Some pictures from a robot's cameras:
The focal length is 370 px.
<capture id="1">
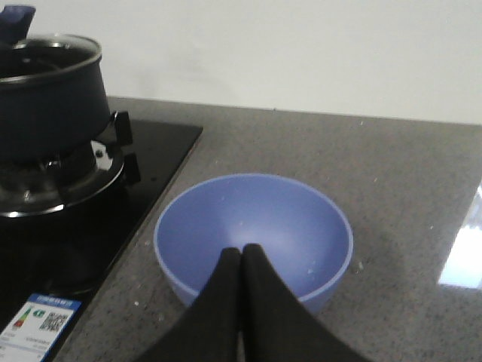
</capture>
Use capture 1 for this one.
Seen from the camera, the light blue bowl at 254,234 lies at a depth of 35 centimetres.
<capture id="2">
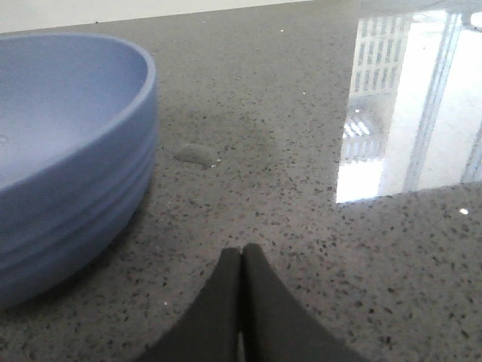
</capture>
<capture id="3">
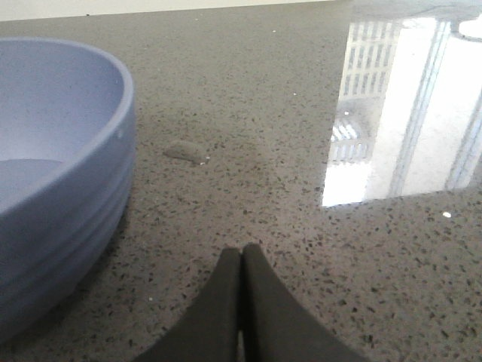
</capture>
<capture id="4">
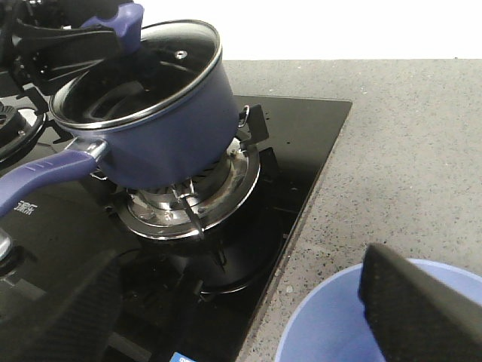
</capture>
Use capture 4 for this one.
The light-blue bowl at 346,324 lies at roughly 25 centimetres from the camera.
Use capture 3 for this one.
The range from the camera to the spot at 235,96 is 29 centimetres.
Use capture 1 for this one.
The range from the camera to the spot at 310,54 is 61 centimetres.
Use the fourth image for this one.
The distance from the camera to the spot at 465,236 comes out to 31 centimetres.
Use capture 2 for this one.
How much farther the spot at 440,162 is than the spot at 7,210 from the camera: 12 centimetres.
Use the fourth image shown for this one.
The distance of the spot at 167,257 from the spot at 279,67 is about 35 centimetres.
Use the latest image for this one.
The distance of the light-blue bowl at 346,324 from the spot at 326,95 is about 32 centimetres.
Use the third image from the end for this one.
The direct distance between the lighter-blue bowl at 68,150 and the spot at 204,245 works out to 8 centimetres.
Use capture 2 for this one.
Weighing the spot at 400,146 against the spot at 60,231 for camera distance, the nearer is the spot at 60,231.
